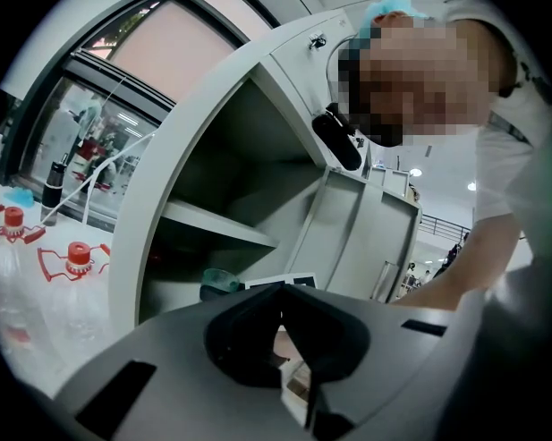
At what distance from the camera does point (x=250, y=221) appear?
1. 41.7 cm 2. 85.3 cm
1

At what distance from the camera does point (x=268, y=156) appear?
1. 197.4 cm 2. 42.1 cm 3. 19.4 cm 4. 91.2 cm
2

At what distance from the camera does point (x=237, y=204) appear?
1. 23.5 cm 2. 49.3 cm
2

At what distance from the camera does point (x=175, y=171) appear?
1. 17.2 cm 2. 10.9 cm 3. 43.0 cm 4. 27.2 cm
2

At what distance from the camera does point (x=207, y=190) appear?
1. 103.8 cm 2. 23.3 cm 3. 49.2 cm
3

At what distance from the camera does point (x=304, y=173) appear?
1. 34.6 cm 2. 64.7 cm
1

